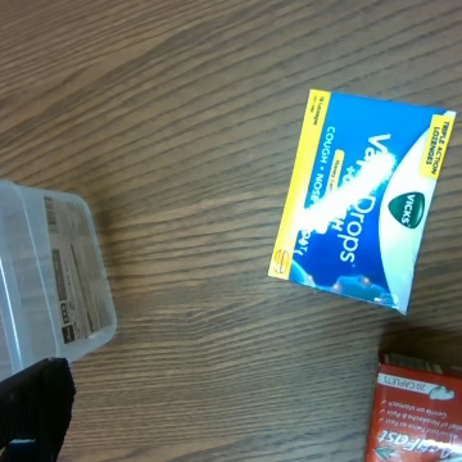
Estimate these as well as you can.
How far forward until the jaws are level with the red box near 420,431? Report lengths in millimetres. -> 87 mm.
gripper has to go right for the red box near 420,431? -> yes
